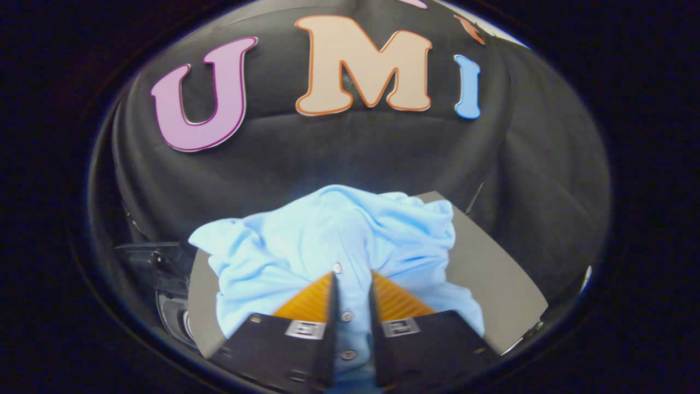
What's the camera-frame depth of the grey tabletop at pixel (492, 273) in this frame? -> around 196 millimetres
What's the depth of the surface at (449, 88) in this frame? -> around 360 millimetres
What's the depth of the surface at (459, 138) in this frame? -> around 506 millimetres
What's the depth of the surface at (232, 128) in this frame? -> around 286 millimetres
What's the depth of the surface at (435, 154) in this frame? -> around 518 millimetres
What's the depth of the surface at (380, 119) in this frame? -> around 387 millimetres
